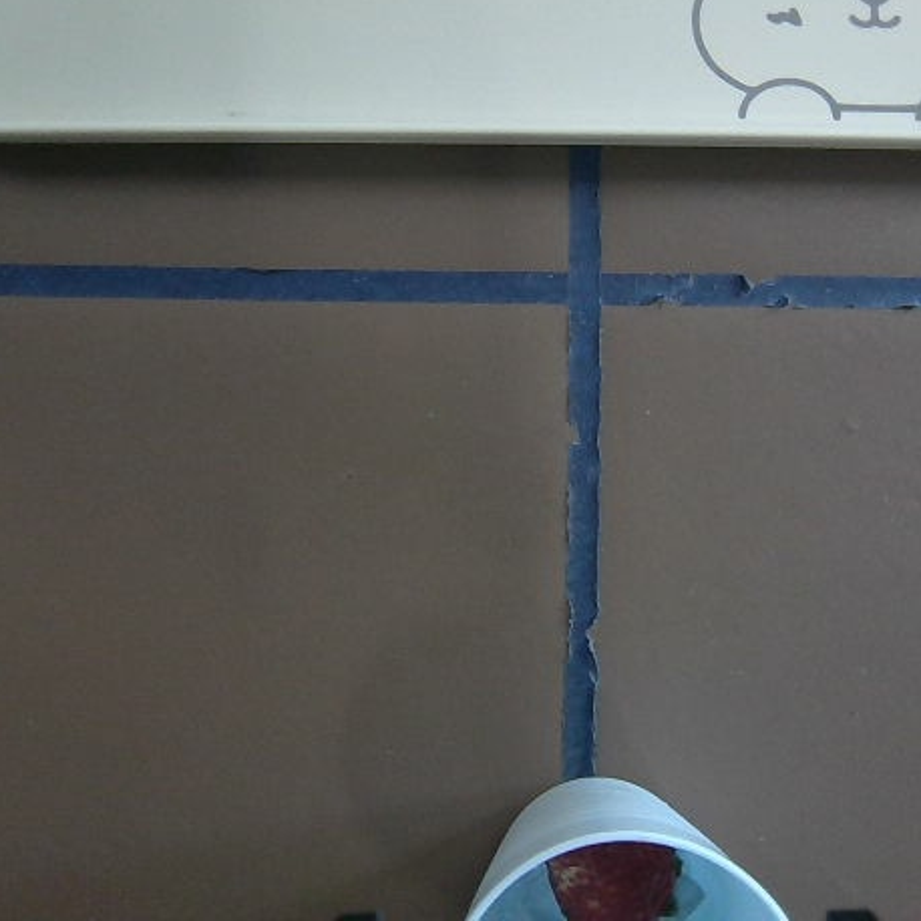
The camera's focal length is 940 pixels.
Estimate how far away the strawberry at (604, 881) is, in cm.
25.6
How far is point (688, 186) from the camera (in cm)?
28.5
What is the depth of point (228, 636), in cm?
27.2
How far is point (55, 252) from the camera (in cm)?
28.1
